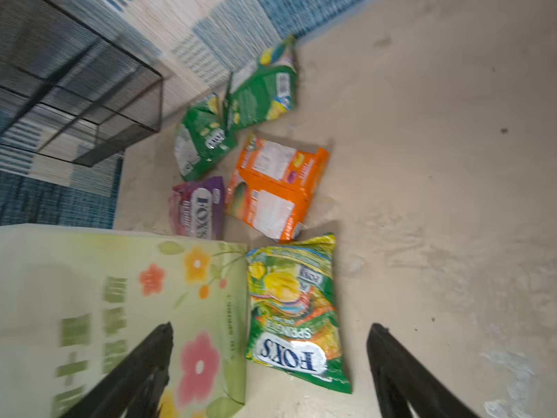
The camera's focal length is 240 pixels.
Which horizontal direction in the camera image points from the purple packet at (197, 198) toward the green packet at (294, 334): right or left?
right
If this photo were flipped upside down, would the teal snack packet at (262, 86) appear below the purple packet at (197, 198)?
yes
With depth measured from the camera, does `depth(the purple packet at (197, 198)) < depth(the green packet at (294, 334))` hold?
no
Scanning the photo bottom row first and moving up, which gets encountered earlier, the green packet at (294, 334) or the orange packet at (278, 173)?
the green packet
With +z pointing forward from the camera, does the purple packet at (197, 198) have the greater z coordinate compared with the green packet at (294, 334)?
yes
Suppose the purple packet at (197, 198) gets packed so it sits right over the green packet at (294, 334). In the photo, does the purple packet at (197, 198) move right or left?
right
